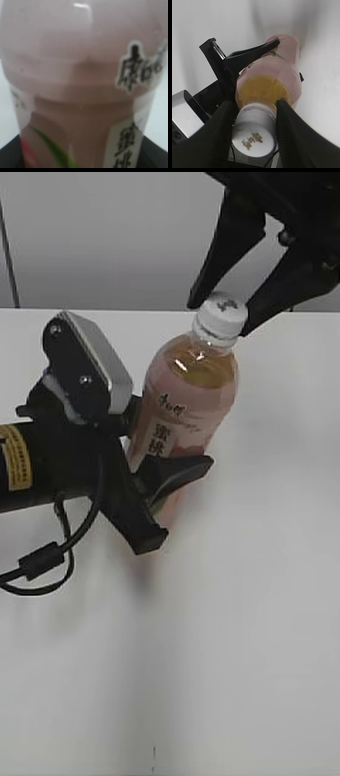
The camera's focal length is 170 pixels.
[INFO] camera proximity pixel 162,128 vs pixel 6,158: Pixel 6,158
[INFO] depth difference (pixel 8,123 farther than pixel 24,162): 173 mm
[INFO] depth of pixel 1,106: 283 mm
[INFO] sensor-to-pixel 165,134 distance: 209 mm
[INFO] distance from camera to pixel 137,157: 83 mm
